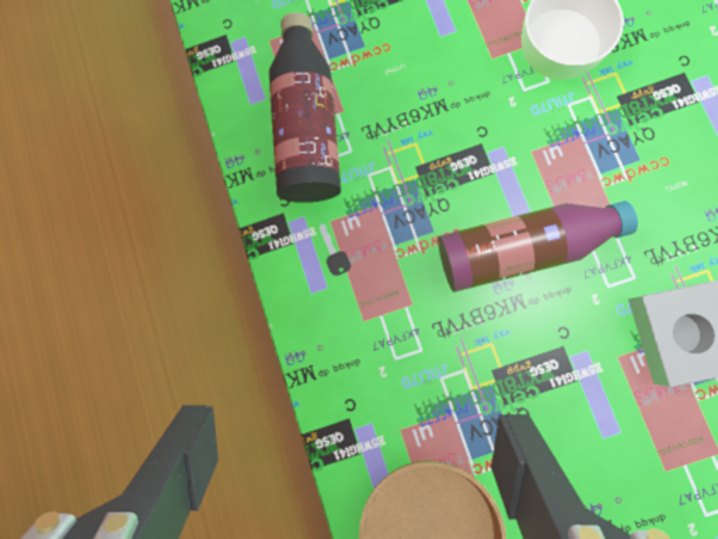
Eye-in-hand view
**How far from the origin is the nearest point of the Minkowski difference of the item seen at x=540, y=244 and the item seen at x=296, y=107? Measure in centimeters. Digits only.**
9.6

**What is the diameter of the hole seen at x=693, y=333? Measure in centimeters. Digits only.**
3.3

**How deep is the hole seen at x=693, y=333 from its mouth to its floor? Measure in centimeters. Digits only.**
1.9

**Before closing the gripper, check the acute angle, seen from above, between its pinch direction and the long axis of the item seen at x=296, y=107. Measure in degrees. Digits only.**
83

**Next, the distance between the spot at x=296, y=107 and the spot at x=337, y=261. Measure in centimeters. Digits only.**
14.1

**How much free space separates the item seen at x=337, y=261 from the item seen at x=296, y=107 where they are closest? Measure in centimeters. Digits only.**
2.3

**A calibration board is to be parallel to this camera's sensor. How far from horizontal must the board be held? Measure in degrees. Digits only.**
9

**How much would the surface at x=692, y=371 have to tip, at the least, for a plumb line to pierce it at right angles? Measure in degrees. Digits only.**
0

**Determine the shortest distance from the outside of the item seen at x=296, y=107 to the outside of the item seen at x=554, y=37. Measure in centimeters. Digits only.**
18.2

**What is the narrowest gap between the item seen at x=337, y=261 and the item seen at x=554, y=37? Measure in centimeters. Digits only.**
24.9

